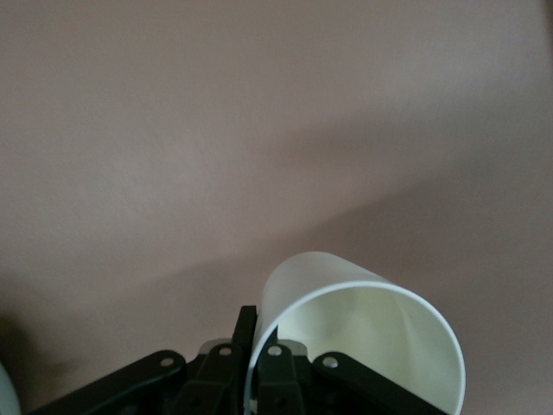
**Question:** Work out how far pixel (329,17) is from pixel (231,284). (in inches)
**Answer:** Around 9.6 inches

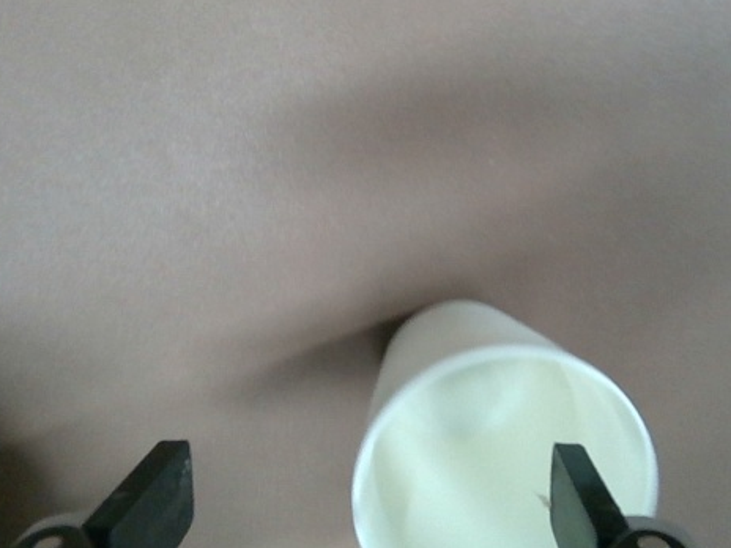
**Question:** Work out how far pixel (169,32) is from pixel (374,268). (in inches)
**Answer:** Around 4.2 inches

